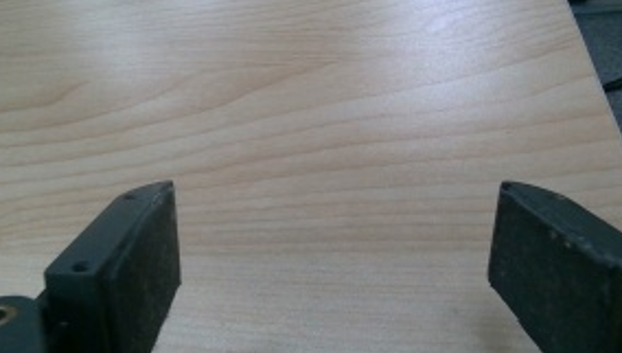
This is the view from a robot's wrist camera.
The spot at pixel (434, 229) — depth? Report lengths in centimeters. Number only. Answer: 13.4
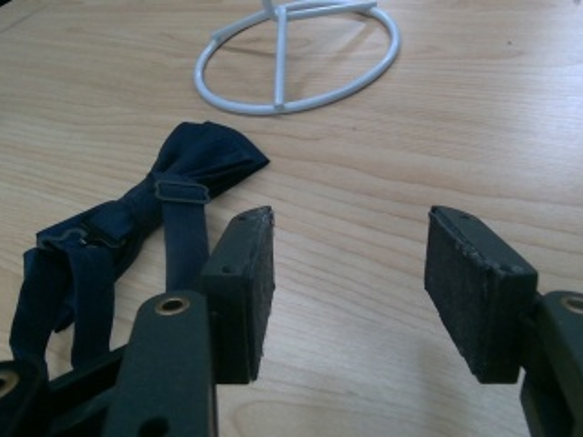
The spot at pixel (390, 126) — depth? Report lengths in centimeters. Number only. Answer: 19.7
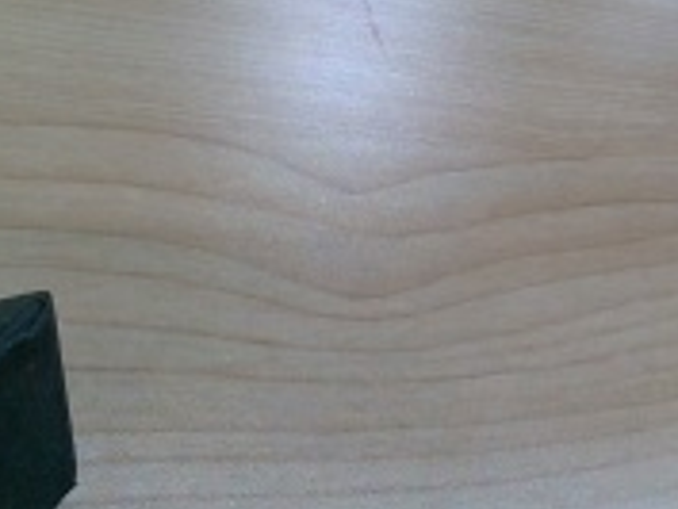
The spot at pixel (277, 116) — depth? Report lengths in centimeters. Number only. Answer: 16.4
